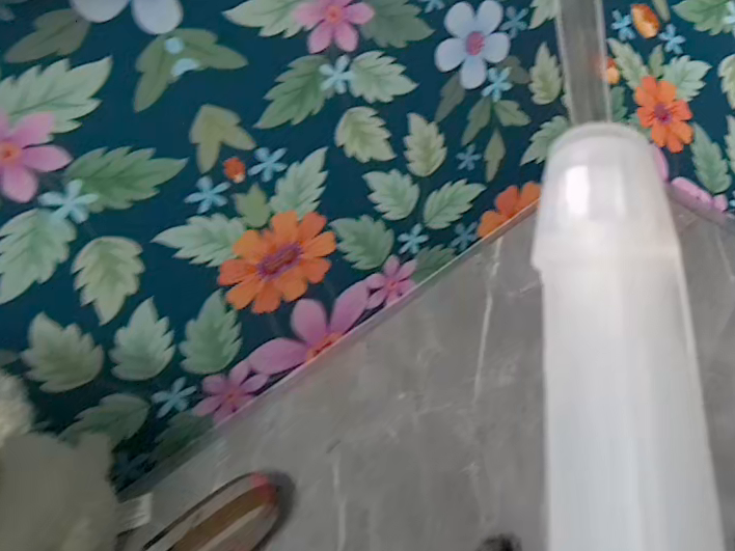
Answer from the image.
<question>Is the spot at pixel [496, 228] further back in the scene than the spot at pixel [734, 203]?</question>
<answer>Yep</answer>
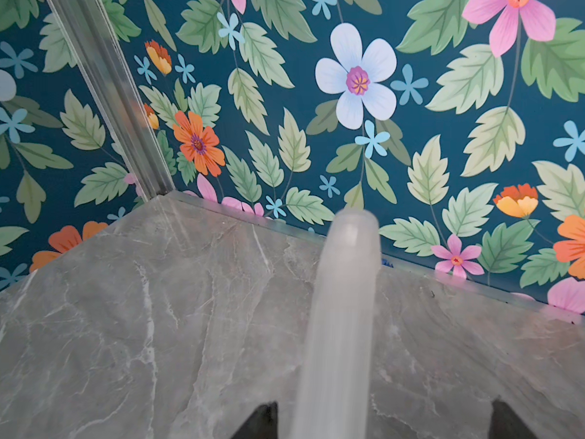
<question>Is the spot at pixel [238, 178] further back in the scene than the spot at pixel [411, 369]?</question>
<answer>Yep</answer>
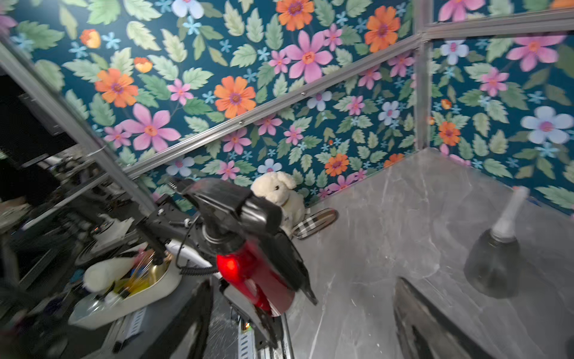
<question>Is the spot at pixel [364, 255] further back in the scene than the spot at pixel [159, 238]?</question>
<answer>Yep</answer>
